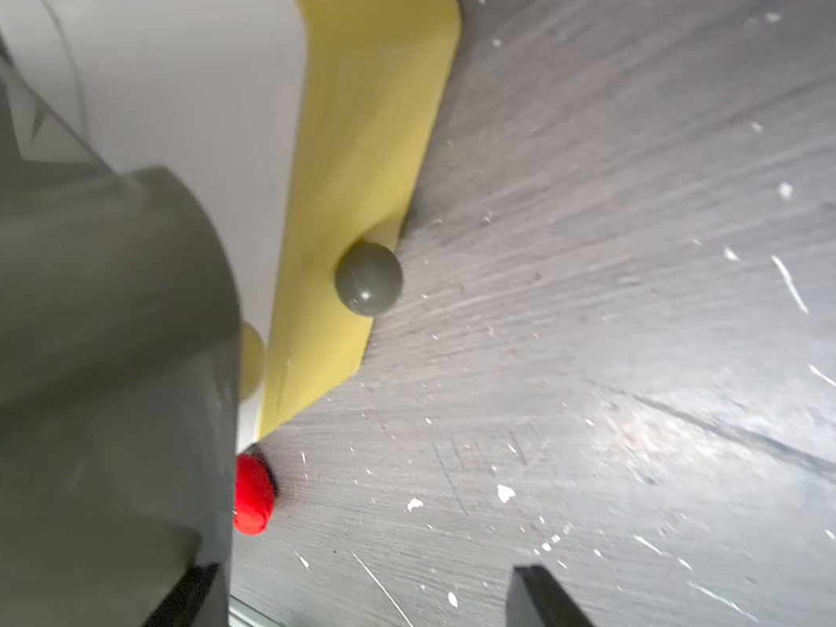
Compared with the jaws, the red round-eyed toy at (252, 493) is off to the left.
The grey knob at (370, 279) sits 13 cm from the gripper's fingertips.
In the pointing direction, the distance still to close between the jaws and the red round-eyed toy at (252, 493) is 26 cm.
